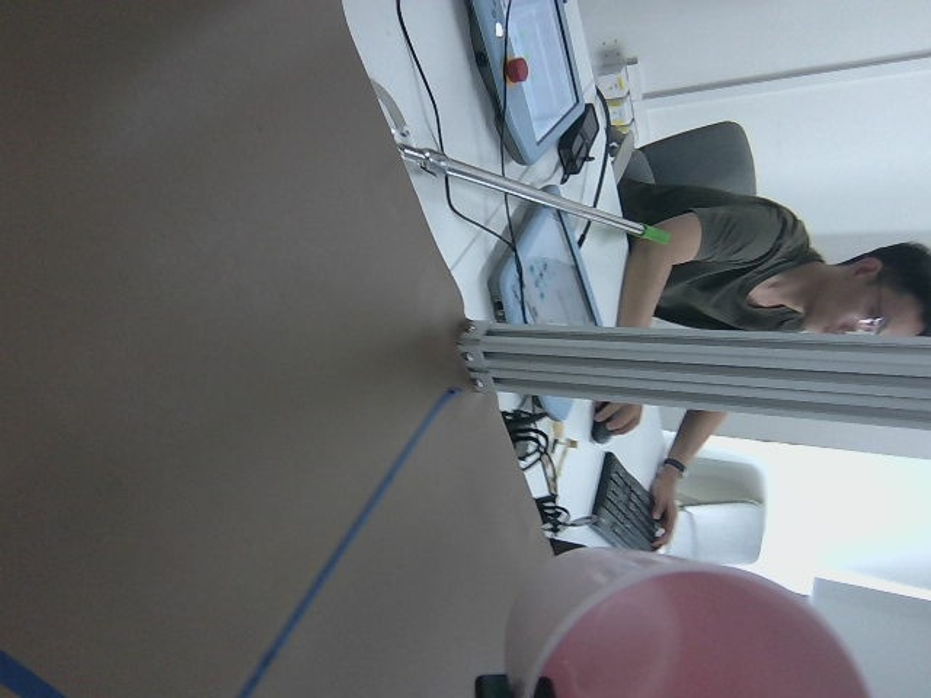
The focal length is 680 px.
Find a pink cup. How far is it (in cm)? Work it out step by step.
Pixel: (674, 628)
Opposite edges: (508, 623), (822, 623)
Span in the image = 822 − 508 = 314 px
Real span ≈ 8.7 cm
Depth = focal length × real span / span in the image = 680 × 8.7 / 314 = 18.8 cm
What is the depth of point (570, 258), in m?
1.007
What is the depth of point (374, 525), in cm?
52.2
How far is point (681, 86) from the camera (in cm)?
227.3
